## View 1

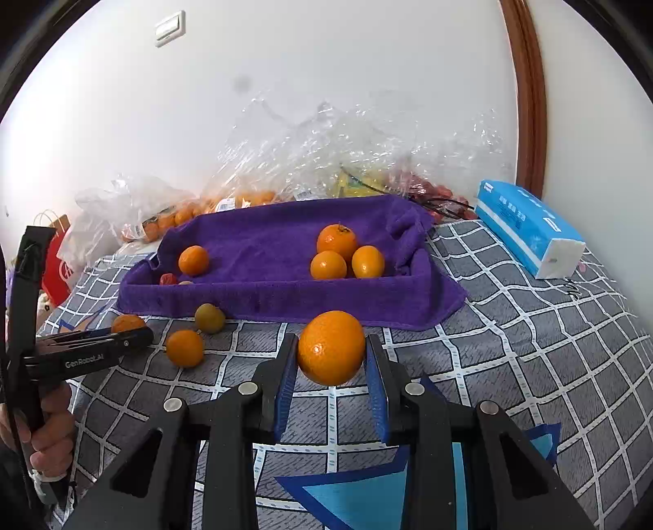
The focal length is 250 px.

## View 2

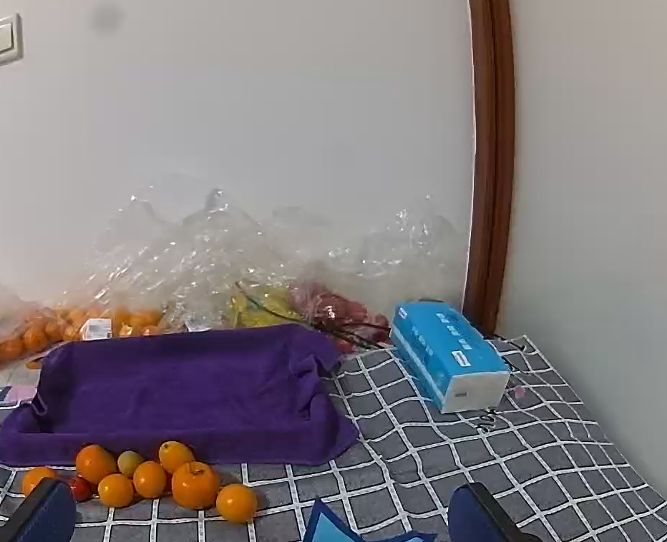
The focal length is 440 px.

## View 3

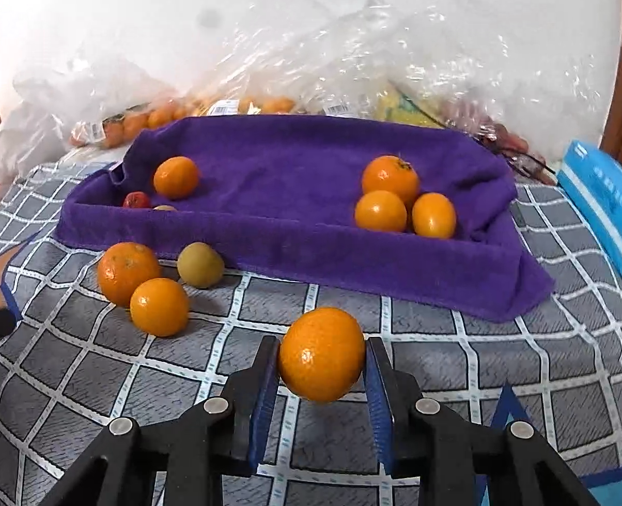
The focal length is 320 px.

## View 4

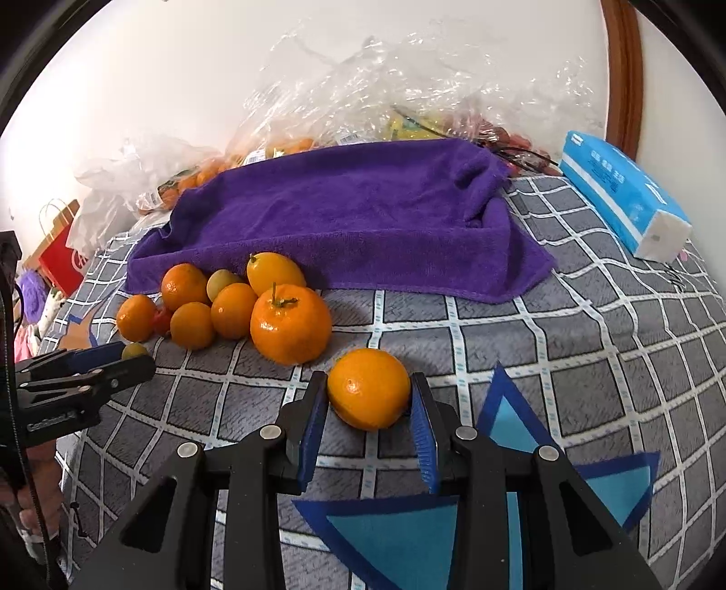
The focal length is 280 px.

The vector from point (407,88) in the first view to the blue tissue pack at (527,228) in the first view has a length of 36.3 cm.
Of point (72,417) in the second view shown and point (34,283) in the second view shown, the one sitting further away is point (34,283) in the second view shown.
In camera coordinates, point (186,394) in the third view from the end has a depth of 48.3 cm.
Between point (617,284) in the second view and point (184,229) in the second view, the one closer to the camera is point (617,284) in the second view.
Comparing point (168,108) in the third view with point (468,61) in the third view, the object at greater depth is point (168,108) in the third view.
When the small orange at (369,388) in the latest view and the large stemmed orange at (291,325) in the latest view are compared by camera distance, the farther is the large stemmed orange.
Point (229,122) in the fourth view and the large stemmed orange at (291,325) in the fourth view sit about 50.4 cm from each other.
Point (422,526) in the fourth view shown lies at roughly 8.1 cm from the camera.
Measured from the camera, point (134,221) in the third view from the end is 57.3 cm away.
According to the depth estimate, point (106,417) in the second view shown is 43.3 cm from the camera.
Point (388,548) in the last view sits 7.5 cm from the camera.
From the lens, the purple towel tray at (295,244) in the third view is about 17.8 cm away.
